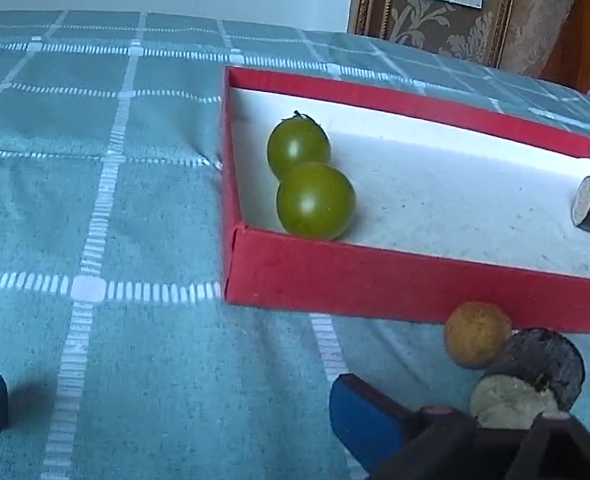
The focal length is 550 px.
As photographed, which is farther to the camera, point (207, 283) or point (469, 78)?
point (469, 78)

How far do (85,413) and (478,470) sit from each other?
4.36 inches

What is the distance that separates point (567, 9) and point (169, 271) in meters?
1.329

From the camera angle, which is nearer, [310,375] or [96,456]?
[96,456]

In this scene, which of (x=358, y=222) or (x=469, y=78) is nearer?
(x=358, y=222)

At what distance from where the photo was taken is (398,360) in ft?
0.638

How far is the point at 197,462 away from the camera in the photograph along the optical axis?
0.465ft

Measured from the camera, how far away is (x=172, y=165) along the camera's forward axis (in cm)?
27.8

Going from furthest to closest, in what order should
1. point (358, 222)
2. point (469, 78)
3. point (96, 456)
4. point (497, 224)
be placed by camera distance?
1. point (469, 78)
2. point (497, 224)
3. point (358, 222)
4. point (96, 456)

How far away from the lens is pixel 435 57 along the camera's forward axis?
0.645 meters

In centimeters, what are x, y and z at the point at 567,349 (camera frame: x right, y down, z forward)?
(9.7, 3.6, 16.9)

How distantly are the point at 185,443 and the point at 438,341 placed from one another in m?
0.109

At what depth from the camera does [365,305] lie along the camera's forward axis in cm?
20.3

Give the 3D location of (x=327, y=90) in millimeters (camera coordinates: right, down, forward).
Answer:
(23, -96, 344)

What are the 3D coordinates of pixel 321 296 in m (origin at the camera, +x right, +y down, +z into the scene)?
(0.010, 0.020, 0.199)

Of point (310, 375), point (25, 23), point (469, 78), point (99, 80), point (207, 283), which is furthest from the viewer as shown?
point (469, 78)

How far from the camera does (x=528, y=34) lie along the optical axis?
1.125m

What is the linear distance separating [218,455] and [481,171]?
0.275 m

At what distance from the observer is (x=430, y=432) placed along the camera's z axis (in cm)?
9.5

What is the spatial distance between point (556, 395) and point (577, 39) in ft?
3.977

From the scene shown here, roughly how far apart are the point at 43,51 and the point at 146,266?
0.305m

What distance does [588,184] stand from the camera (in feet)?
1.042

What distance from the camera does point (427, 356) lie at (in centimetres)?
20.0
